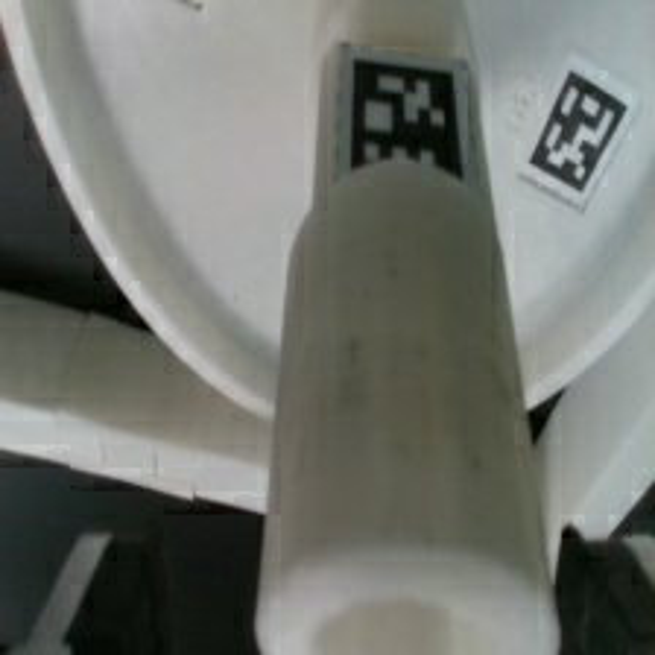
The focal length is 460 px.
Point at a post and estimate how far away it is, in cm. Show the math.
Position in the image: (396, 381)
Edge pixels: (279, 407), (521, 407)
Size in the image = 521 - 279 = 242 px
Actual size ≈ 3.6 cm
Depth = focal length · actual size / size in the image = 460 · 3.6 / 242 = 6.8 cm
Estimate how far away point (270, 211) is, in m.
0.16
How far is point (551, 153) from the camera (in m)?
0.14
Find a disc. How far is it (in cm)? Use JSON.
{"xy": [206, 176], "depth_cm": 15.5}
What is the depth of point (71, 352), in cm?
18.9
